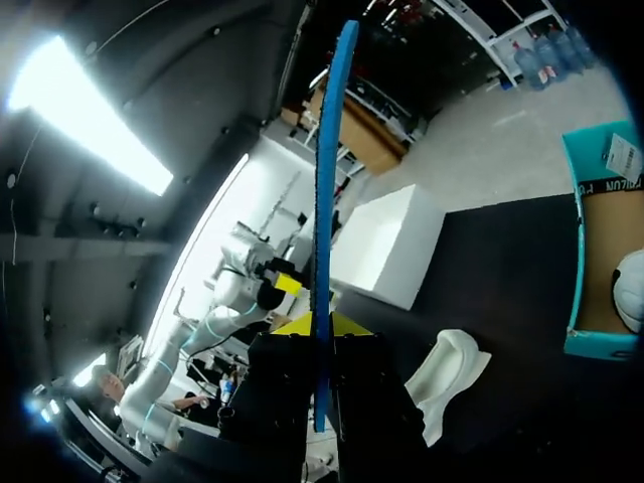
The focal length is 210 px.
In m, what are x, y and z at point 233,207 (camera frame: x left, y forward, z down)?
(2.066, 4.586, -0.685)

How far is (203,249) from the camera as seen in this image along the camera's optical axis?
436.9 centimetres

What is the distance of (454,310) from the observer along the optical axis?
0.376 m

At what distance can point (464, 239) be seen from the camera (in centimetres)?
45.1

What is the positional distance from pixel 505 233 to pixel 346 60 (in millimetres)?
477

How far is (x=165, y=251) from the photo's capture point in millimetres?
3972

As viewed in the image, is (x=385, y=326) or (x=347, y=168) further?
(x=347, y=168)

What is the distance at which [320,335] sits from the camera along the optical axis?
0.288 ft

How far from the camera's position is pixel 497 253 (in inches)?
13.43

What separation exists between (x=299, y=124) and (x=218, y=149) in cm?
206.4

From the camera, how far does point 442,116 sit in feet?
8.304

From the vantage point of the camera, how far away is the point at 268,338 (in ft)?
0.266

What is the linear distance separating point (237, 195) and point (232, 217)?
529 mm

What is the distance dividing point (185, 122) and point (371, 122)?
317.2 centimetres

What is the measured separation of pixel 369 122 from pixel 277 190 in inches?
105.96

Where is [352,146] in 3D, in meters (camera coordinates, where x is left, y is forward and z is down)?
(-0.512, 3.498, -1.605)

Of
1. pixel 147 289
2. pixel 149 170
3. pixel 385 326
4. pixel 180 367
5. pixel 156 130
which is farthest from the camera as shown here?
pixel 147 289

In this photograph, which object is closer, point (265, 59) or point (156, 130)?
point (156, 130)

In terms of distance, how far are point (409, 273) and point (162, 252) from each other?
5.101 metres

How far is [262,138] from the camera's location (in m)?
4.743

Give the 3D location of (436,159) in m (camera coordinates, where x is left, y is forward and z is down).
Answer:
(-1.364, 2.204, -0.946)

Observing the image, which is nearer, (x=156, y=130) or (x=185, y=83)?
(x=185, y=83)

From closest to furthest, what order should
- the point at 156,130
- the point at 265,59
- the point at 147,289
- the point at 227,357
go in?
1. the point at 227,357
2. the point at 156,130
3. the point at 265,59
4. the point at 147,289
